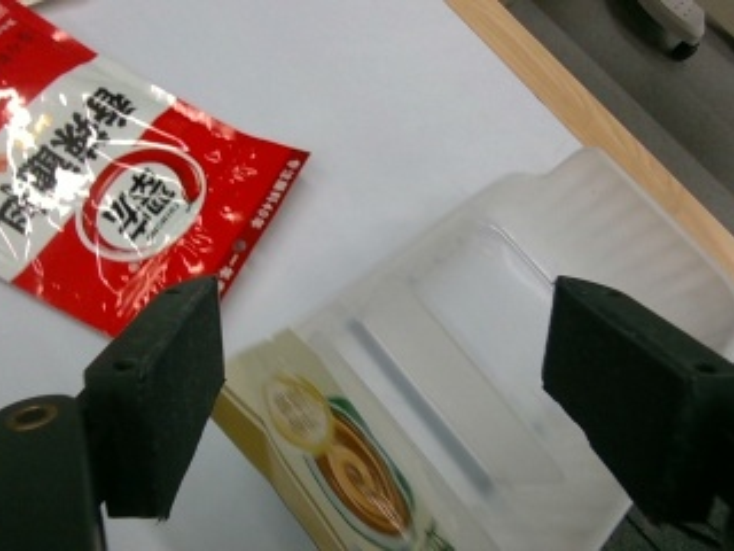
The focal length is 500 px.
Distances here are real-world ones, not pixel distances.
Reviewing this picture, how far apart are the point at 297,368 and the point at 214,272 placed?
0.499ft

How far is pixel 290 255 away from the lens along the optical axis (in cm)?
30.6

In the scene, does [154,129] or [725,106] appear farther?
[725,106]

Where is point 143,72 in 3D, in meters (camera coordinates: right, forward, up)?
(-0.152, 0.329, 0.138)

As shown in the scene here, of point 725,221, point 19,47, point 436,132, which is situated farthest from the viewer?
point 725,221

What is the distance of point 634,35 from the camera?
1624 mm

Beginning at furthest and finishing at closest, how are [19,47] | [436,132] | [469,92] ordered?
[469,92]
[436,132]
[19,47]

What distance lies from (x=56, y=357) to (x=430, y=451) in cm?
20.4

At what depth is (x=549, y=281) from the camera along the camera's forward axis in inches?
13.89

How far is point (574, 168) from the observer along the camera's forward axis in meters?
0.300

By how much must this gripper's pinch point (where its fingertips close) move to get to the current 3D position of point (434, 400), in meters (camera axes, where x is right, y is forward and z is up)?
(0.036, 0.180, -0.066)

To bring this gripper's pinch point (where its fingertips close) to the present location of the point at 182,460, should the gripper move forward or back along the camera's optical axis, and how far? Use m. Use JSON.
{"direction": "back", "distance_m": 0.037}

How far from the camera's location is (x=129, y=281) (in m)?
0.266

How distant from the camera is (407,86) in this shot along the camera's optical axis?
39.4 centimetres

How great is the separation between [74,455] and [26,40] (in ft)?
1.126

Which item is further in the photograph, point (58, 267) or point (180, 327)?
point (58, 267)

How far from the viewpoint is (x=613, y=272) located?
31.8cm

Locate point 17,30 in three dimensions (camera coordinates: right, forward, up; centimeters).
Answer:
(-21.8, 29.7, 15.2)

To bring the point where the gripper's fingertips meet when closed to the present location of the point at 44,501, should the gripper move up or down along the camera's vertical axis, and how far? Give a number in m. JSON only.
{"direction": "down", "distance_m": 0.016}

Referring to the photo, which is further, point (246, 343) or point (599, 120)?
point (599, 120)

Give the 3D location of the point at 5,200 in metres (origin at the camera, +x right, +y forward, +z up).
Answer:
(-0.198, 0.261, 0.041)

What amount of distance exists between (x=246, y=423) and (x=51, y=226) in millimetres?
218

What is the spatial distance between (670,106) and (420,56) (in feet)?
4.724

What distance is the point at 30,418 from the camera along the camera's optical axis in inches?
2.40

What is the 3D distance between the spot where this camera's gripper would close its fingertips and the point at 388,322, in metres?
0.195

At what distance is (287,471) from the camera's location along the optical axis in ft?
0.389

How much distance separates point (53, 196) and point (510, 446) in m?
0.300
